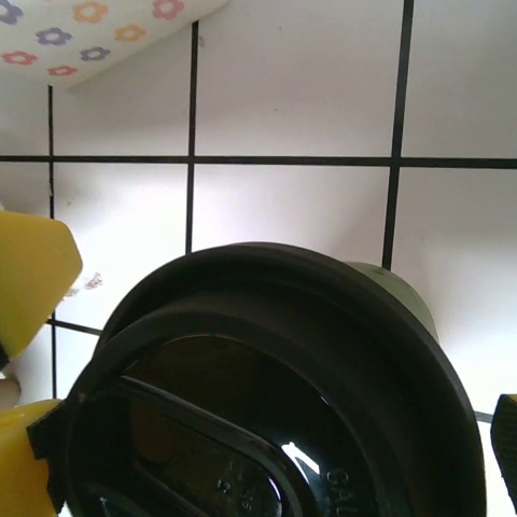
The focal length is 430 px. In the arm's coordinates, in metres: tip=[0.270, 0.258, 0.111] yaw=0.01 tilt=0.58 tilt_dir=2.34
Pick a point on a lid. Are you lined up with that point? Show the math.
Lid: at (287, 357)
Going straight down, the gripper lands at: (284, 420)
Error right in the picture: about 0.009 m
Error up in the picture: about 0.020 m
Picture right, in the arm's axes = (cos(yaw), sin(yaw)) = (cos(0.01), sin(0.01)) = (1.000, 0.010)
Picture up, in the arm's axes = (-sin(yaw), cos(yaw)) = (-0.010, 1.000)
Move = error right * picture right + error up * picture up = 0.009 * (1.000, 0.010) + 0.020 * (-0.010, 1.000) = (0.009, 0.020) m
New position = tip + move = (0.270, 0.258) + (0.009, 0.020) = (0.279, 0.278) m
Distance to move = sqrt(0.009^2 + 0.020^2) = 0.022 m
Lined up (within 0.02 m)? 0.022 >= 0.02, so no
